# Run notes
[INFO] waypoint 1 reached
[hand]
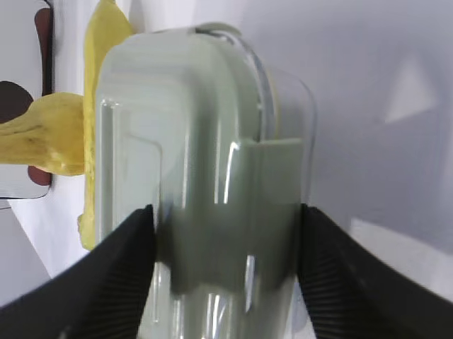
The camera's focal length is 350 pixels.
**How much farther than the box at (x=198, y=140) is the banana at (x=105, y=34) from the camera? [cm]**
The banana at (x=105, y=34) is 13.4 centimeters farther back.

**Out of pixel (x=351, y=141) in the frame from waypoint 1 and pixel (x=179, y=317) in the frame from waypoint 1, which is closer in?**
It's pixel (x=179, y=317) in the frame from waypoint 1.

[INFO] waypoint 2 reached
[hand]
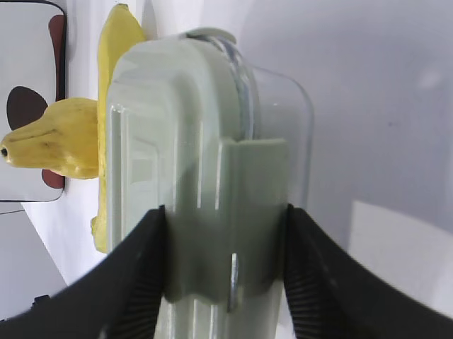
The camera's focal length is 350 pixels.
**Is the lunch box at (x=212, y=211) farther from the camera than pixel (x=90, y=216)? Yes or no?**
no

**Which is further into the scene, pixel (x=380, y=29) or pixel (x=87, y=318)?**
Pixel (x=380, y=29), it's more distant.

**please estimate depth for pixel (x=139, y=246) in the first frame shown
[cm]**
It's about 9.9 centimeters away.

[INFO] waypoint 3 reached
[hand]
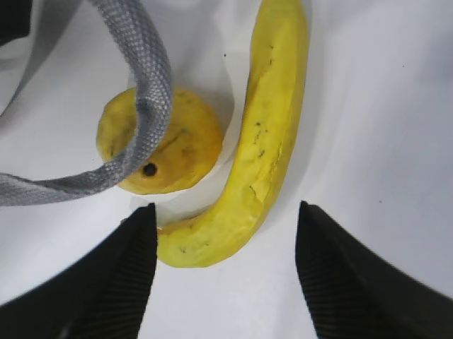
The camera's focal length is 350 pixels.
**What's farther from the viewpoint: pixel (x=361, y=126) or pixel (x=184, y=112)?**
Pixel (x=361, y=126) is farther.

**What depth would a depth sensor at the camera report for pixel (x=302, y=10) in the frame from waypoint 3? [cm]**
Looks like 21.0 centimeters.

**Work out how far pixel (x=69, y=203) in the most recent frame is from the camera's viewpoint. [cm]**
Pixel (x=69, y=203) in the most recent frame sits about 27.9 centimeters away.

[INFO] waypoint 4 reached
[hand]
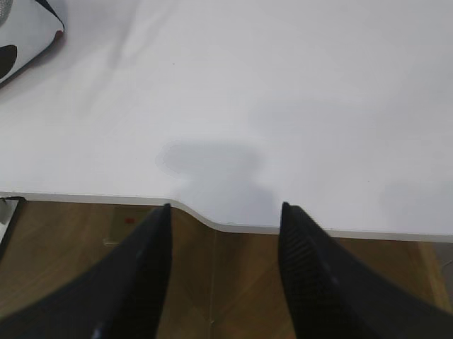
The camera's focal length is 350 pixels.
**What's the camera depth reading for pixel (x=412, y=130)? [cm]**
Approximately 39.6 centimeters.

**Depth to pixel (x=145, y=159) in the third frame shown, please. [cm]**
Roughly 16.4 centimeters.

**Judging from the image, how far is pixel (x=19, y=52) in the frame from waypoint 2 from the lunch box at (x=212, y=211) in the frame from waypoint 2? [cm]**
That's roughly 37.1 centimeters.

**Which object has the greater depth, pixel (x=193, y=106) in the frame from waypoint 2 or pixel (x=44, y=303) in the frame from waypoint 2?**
Pixel (x=193, y=106) in the frame from waypoint 2, it's more distant.

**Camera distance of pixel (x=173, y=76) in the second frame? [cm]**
I'd estimate 10.9 centimeters.

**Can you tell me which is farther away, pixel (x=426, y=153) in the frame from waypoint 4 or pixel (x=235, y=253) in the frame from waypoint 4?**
Pixel (x=235, y=253) in the frame from waypoint 4 lies farther out.

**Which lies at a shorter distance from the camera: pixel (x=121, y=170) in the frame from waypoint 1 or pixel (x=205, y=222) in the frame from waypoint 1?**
Pixel (x=205, y=222) in the frame from waypoint 1.

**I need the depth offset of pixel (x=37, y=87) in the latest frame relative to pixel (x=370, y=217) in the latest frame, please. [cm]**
8.2 centimeters farther.

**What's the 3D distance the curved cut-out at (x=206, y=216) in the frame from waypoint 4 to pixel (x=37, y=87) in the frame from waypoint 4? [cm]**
Approximately 26.4 centimeters.

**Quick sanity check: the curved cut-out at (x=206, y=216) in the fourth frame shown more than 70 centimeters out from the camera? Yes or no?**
no

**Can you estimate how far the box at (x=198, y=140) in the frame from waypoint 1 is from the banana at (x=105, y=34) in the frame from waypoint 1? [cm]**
About 17.0 centimeters.

